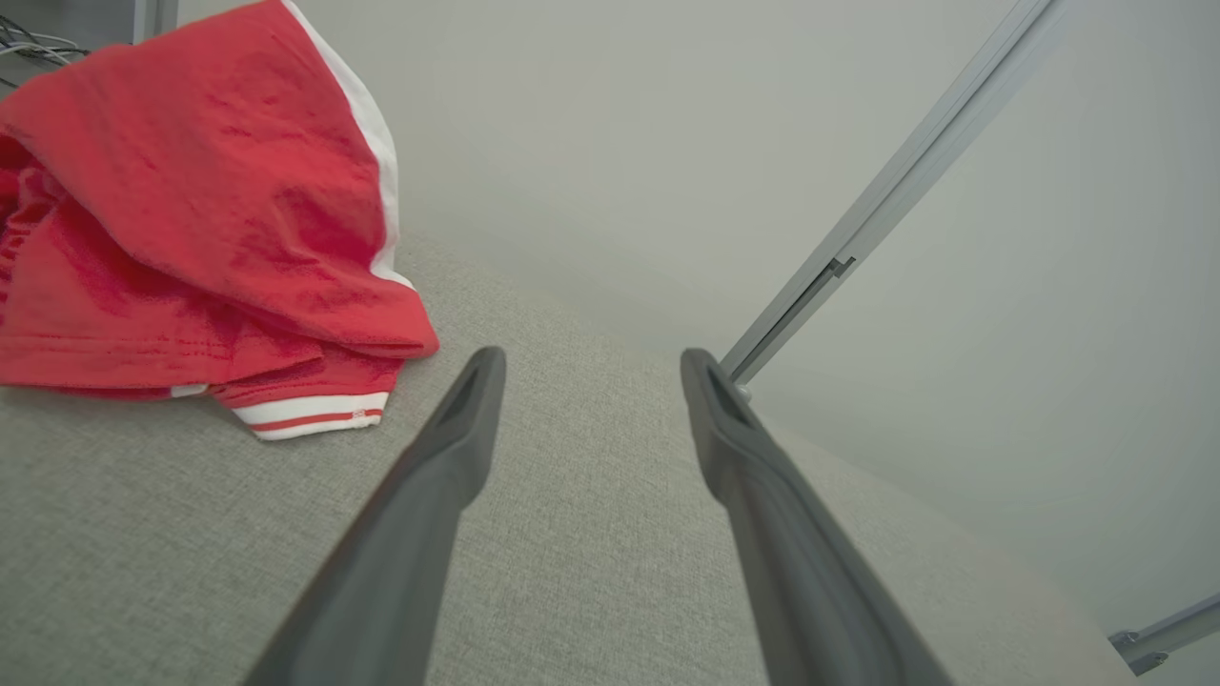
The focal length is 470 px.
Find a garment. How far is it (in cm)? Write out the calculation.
Pixel: (201, 279)
Opposite edges: (147, 42), (228, 406)
Apparent size = √((228 - 147)² + (406 - 42)²) = 373 px
Actual size ≈ 14.5 cm
Distance from the camera = focal length × actual size / apparent size = 470 × 14.5 / 373 = 18.3 cm
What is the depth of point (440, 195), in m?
0.69
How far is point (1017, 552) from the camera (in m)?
0.84
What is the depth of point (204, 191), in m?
0.17
